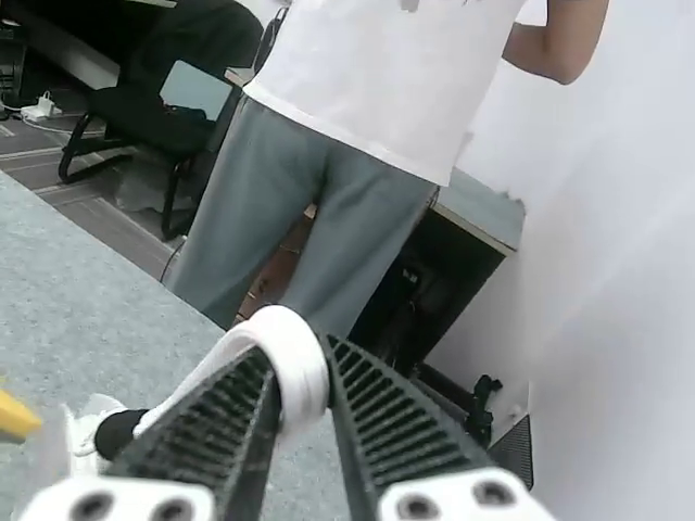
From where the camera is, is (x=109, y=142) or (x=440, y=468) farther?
(x=109, y=142)

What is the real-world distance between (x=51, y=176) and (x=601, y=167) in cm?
181.2

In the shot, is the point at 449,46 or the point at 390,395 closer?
the point at 390,395

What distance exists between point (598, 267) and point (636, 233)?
0.139 metres

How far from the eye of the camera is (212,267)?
0.996 m

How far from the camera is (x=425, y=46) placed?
74.3 centimetres

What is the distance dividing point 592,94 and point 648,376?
2.864 feet

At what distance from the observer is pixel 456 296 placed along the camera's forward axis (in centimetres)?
159.5

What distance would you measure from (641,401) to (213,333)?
0.892 meters

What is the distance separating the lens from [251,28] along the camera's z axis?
1701 millimetres

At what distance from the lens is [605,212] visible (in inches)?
57.68

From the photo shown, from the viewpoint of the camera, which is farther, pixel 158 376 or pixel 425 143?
pixel 425 143

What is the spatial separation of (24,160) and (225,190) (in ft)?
4.050

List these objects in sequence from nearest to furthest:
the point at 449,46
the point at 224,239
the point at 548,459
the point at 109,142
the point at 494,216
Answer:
the point at 449,46 < the point at 224,239 < the point at 548,459 < the point at 494,216 < the point at 109,142

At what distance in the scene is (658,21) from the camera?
54.22 inches

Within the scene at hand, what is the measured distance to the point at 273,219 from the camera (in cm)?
94.0

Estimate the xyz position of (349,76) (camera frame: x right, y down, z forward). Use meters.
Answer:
(0.014, -0.280, 0.776)

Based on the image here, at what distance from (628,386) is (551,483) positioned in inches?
11.19

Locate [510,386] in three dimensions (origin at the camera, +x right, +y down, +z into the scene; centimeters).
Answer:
(57.4, 44.4, 166.2)

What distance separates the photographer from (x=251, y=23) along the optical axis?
1.697 metres

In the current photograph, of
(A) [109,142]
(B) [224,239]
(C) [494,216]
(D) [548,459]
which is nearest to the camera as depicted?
(B) [224,239]

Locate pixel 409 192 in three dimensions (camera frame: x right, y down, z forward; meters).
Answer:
(0.124, -0.111, 0.877)

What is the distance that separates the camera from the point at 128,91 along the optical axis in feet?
5.711
